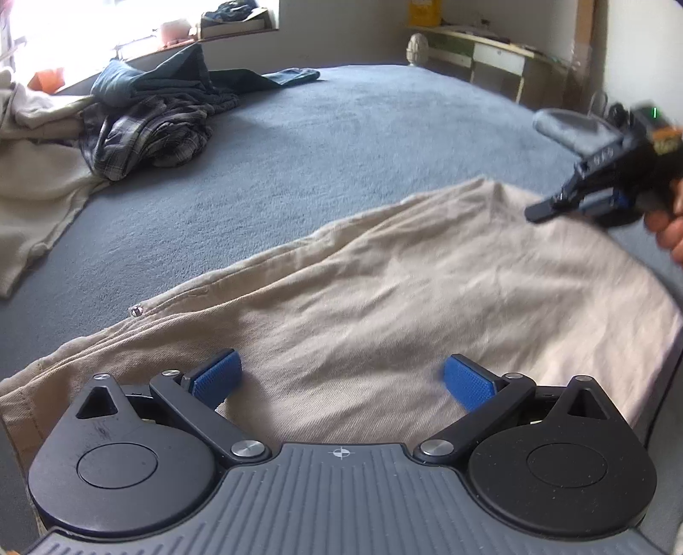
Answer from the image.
How far off is the blue-grey bed cover at column 341, row 150 from whoever took this picture? 36.0 cm.
What's the as-the-crow-flies distance from the white desk at column 482, row 47 to the blue-grey bed cover at column 341, row 150? 133.2 cm.
So how far away from us is the white desk at column 482, row 47 in this picture? 107.9 cm.
camera to the surface at column 435, row 134 distance pls 41.5 cm.
Relative to the surface at column 424, row 200, how far back does the surface at column 559, row 115 sit? 23.0 cm.
